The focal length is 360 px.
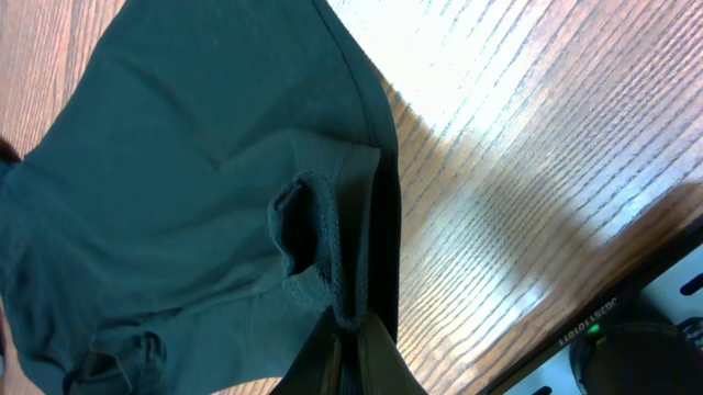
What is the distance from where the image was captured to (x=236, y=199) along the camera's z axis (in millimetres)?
307

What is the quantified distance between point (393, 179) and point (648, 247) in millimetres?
158

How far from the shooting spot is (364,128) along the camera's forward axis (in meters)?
0.261

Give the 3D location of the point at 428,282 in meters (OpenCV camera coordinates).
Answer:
(0.061, 0.066, 0.271)

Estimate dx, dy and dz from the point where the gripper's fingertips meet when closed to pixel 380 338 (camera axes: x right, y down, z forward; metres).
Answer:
(0.007, -0.006, -0.023)

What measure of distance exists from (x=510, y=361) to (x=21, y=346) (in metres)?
0.612

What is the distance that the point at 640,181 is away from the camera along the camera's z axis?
0.689ft

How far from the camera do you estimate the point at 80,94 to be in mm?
339

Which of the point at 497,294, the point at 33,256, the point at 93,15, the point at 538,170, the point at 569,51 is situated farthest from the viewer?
the point at 33,256

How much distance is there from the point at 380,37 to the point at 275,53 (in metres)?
0.082

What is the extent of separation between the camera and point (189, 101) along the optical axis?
11.98 inches

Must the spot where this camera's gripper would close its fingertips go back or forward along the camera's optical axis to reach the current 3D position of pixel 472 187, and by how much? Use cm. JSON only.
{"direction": "forward", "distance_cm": 14.9}

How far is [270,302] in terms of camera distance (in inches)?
12.29

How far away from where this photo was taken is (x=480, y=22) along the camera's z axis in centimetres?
21.9

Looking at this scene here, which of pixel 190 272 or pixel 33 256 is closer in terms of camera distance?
pixel 190 272

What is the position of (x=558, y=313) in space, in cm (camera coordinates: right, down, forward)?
(13.1, 7.3, 22.1)

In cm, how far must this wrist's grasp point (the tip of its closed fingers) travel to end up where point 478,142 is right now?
18.0

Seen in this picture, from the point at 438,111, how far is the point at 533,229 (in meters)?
0.101

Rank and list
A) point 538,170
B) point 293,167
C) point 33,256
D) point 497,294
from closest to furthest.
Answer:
point 538,170 < point 497,294 < point 293,167 < point 33,256

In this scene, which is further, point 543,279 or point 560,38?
point 543,279

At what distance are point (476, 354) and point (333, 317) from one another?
23.3 centimetres

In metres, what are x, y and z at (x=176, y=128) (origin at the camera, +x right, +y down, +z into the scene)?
(-0.153, -0.060, 0.315)

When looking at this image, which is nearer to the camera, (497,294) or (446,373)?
(497,294)

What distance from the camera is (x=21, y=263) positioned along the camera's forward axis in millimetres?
445

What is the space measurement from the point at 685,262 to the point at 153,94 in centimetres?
40.3

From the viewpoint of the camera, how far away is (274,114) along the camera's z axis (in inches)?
11.08

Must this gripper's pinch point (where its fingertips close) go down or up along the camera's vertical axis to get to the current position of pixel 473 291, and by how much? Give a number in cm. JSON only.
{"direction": "down", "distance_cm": 3.5}
